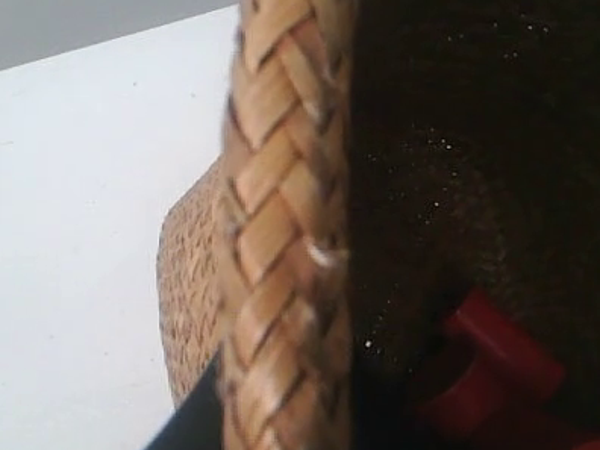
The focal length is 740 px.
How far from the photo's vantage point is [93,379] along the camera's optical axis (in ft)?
1.25

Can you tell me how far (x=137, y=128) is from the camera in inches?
20.06

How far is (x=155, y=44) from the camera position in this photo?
57.8cm

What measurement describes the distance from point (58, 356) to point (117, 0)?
43.0 cm

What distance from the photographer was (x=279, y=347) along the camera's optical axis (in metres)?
0.07

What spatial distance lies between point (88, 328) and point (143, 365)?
0.04 metres

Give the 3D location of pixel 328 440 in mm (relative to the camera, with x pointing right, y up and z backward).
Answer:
(3, -21, -75)

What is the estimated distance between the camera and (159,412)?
369 mm

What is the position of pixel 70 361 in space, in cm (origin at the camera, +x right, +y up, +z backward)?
(-11.9, -7.0, -38.6)

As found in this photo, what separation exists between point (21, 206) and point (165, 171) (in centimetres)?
9.1

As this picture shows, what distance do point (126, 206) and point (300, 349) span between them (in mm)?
401

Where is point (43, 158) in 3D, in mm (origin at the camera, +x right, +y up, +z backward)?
(-168, 44, -483)

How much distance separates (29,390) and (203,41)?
31.6 cm

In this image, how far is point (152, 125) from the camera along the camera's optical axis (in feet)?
1.68

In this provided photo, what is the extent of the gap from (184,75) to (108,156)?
0.337ft

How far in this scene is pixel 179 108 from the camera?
20.78 inches

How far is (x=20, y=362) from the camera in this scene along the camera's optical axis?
1.259ft

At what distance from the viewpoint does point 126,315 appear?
16.01 inches
